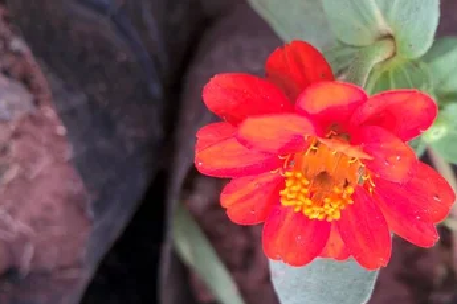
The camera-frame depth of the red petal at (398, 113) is 181 millimetres.
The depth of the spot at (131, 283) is 329 millimetres.
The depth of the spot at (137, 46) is 287 millimetres.
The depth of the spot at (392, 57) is 216 millimetres.
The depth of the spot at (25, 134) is 265 millimetres.
